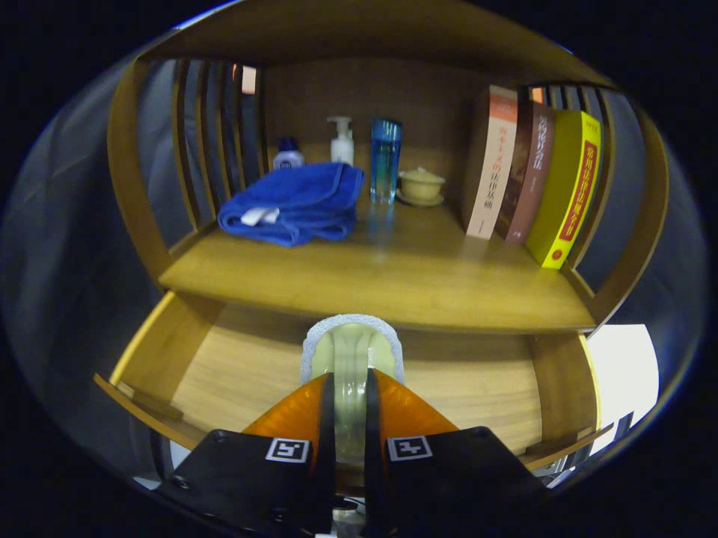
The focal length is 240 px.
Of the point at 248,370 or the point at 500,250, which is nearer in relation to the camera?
the point at 248,370

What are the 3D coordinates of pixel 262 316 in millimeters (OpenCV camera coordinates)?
(-148, 84, 352)

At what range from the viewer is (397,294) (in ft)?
0.764

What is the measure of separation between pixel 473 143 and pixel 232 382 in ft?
1.882

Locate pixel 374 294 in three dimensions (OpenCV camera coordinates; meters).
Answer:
(0.015, 0.028, 0.232)

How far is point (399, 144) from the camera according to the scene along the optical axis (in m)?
0.372

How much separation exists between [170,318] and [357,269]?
25.2 centimetres

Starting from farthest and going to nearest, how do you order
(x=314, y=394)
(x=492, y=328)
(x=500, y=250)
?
(x=500, y=250) → (x=492, y=328) → (x=314, y=394)

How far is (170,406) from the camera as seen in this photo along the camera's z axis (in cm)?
20.8

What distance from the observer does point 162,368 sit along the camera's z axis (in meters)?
0.214

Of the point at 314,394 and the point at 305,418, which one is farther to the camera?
the point at 314,394

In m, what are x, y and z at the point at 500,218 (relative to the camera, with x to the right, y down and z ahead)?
(0.232, -0.096, 0.346)

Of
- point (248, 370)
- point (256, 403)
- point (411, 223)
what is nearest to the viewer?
point (256, 403)

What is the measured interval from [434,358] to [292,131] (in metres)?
0.537

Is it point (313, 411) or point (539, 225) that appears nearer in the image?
point (313, 411)

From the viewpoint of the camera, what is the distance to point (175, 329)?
248 millimetres

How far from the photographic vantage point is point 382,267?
270 mm

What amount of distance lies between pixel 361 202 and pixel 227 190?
0.246 metres

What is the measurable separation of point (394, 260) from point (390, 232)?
0.078 metres

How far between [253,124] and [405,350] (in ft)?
1.803

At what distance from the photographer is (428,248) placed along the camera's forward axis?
1.013 feet

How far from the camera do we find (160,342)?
218mm

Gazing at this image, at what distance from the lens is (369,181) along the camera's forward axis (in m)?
0.457
